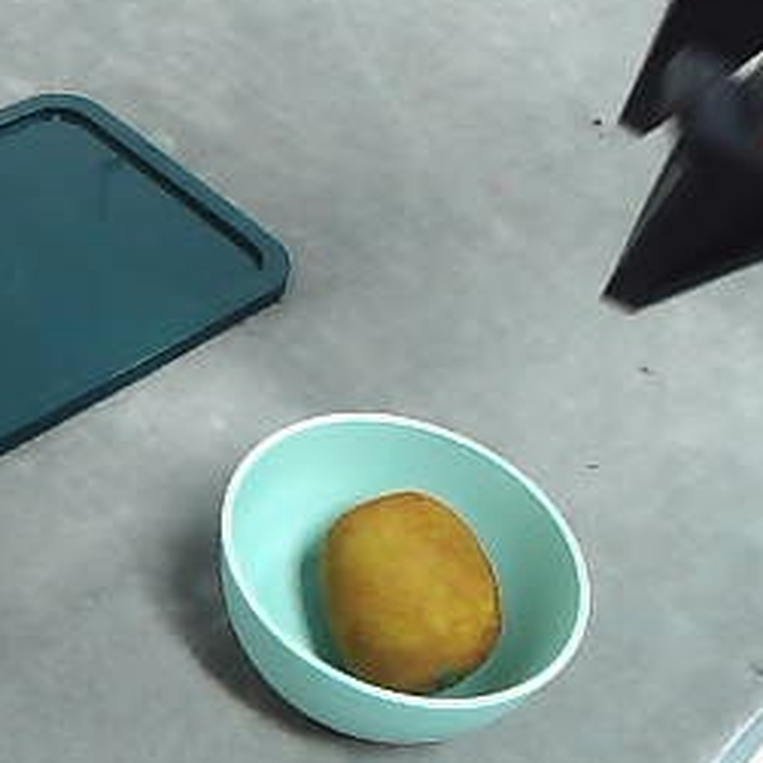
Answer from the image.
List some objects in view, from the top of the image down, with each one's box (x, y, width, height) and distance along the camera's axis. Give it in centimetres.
- mint green bowl: [222, 413, 368, 332], 47.9 cm
- yellow-brown fruit: [322, 489, 180, 204], 44.3 cm

